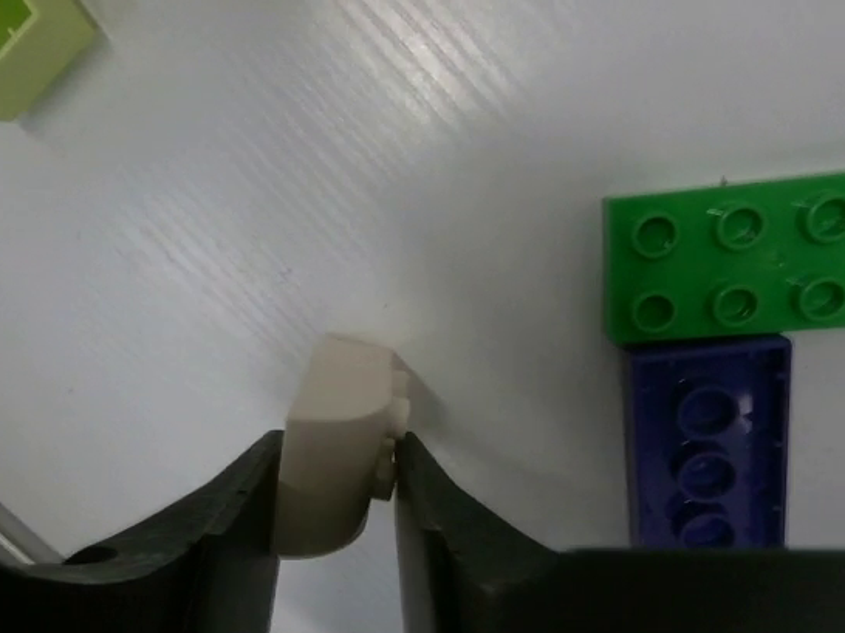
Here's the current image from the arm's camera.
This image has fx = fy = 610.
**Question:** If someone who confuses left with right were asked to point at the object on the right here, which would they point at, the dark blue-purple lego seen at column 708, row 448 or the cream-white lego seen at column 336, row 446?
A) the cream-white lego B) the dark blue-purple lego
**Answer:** A) the cream-white lego

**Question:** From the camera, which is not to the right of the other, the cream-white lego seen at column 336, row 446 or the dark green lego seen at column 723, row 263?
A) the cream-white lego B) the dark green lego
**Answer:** A) the cream-white lego

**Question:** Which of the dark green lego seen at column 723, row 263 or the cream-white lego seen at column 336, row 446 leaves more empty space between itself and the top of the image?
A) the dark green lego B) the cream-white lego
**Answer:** B) the cream-white lego

